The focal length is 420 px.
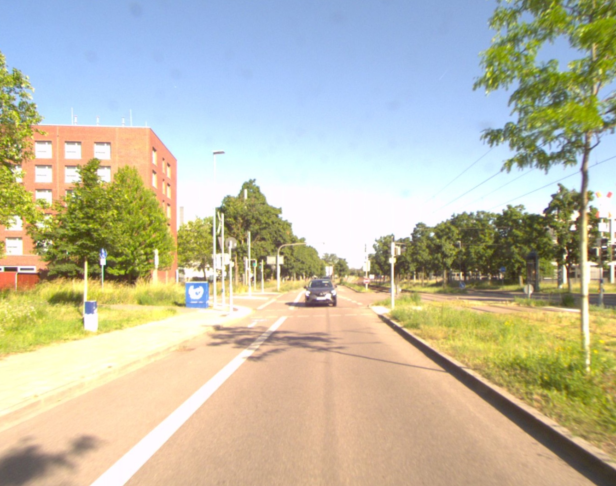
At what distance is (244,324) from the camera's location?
16151 mm

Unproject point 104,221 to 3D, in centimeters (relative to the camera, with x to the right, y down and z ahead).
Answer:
(-722, -71, 1511)

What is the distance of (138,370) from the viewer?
319 inches

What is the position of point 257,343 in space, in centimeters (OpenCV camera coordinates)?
(-138, 278, 1122)

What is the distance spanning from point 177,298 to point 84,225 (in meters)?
10.5

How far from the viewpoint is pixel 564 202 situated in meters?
45.1

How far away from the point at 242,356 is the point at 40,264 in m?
49.5

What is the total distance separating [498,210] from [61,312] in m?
68.4

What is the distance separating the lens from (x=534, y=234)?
48335 millimetres

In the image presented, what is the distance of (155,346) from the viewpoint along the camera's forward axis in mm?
10332

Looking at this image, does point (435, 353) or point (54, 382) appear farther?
point (435, 353)

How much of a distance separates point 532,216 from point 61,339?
5008 centimetres

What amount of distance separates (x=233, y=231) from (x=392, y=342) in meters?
37.2

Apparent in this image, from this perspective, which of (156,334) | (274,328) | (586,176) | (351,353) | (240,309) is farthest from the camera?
(240,309)

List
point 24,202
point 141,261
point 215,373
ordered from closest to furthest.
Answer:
1. point 215,373
2. point 24,202
3. point 141,261

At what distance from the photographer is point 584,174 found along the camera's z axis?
5.12 m

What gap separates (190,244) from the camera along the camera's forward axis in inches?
2999

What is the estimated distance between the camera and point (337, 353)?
347 inches

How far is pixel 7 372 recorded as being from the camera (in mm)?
7349

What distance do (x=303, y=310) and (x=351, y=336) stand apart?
10.9 metres

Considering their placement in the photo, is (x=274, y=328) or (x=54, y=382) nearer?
(x=54, y=382)

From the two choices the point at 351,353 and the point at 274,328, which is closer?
the point at 351,353

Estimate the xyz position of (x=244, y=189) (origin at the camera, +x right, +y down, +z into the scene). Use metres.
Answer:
(-7.98, -6.52, 53.97)
